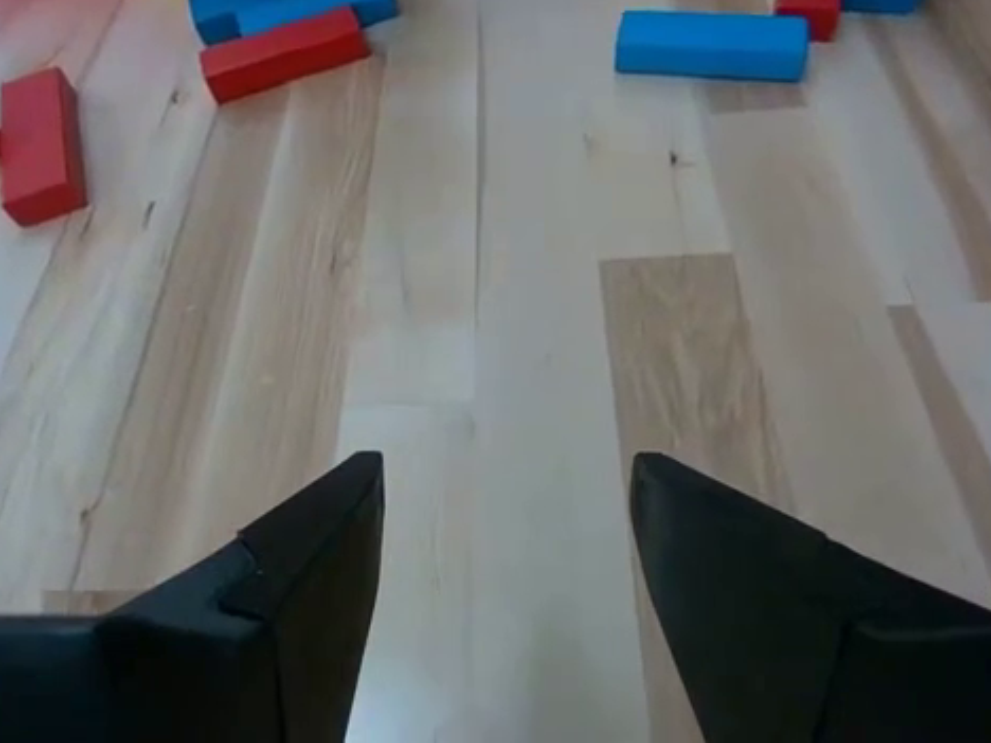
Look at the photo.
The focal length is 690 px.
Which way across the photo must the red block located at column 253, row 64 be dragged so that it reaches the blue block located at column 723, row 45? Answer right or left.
right
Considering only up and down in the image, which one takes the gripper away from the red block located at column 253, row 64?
down
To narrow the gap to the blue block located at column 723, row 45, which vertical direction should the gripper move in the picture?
up
